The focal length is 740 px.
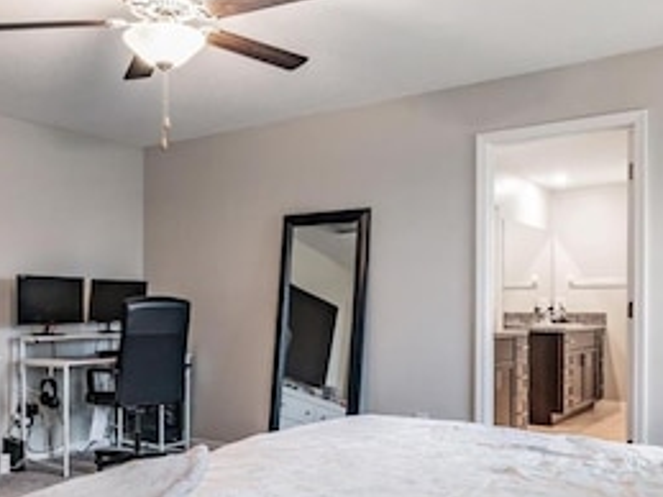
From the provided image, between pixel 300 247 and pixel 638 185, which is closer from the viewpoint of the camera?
pixel 638 185

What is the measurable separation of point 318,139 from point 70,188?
1866 mm

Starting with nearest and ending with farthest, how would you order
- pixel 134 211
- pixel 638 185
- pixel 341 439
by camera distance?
1. pixel 341 439
2. pixel 638 185
3. pixel 134 211

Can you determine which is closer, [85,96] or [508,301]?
[85,96]

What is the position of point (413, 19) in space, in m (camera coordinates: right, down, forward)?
(0.35, -1.01, 3.61)

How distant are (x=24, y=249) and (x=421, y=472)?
12.9ft

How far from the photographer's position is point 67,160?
17.7 ft

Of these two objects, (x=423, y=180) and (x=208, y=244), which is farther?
(x=208, y=244)

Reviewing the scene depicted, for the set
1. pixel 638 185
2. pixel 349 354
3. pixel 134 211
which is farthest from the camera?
pixel 134 211

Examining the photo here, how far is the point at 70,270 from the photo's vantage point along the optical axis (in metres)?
5.35

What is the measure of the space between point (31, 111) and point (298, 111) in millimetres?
1754

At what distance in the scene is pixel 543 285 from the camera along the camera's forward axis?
828 centimetres

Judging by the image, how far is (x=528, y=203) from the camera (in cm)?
790

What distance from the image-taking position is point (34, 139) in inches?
204

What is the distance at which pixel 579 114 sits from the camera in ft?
13.9

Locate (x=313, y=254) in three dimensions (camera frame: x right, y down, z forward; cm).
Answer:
(-14, 7, 508)

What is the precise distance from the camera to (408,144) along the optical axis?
15.7ft

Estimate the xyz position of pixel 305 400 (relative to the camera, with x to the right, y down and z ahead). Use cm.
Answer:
(-19, 105, 494)

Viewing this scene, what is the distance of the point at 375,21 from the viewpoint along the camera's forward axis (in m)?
3.63

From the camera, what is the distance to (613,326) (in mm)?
8132

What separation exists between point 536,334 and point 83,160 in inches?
160

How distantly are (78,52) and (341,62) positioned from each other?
137cm

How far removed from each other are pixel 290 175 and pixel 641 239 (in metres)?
2.28
